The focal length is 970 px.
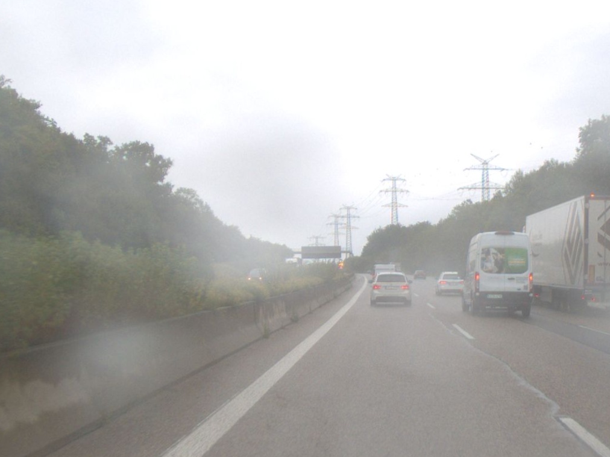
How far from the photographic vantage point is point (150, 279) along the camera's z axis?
1235 centimetres

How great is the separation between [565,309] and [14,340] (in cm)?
2568

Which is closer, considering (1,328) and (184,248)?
(1,328)

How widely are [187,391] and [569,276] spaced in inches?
851

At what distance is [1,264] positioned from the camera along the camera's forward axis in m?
7.70

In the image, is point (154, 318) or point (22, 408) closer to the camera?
point (22, 408)

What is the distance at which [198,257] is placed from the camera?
15.7m

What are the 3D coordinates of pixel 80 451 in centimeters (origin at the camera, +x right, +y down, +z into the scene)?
(-190, 181, 850)

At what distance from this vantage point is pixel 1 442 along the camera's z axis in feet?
24.4

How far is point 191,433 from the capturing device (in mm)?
9239

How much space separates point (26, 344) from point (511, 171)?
2500cm

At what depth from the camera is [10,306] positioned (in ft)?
24.7

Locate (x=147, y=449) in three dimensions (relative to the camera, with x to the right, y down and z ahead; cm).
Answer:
(-133, 179, 838)

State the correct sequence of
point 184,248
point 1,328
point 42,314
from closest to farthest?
1. point 1,328
2. point 42,314
3. point 184,248

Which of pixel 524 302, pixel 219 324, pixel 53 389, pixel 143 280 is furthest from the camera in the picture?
pixel 524 302

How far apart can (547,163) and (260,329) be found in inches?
554

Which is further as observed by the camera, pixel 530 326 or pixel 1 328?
pixel 530 326

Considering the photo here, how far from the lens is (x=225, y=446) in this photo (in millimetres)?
8644

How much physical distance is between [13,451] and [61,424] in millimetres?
1015

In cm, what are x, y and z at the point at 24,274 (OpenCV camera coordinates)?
(-224, 36, 813)

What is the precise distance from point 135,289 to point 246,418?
2.04 meters

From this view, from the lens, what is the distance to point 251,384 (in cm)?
1339

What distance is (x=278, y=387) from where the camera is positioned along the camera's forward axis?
12.6 m
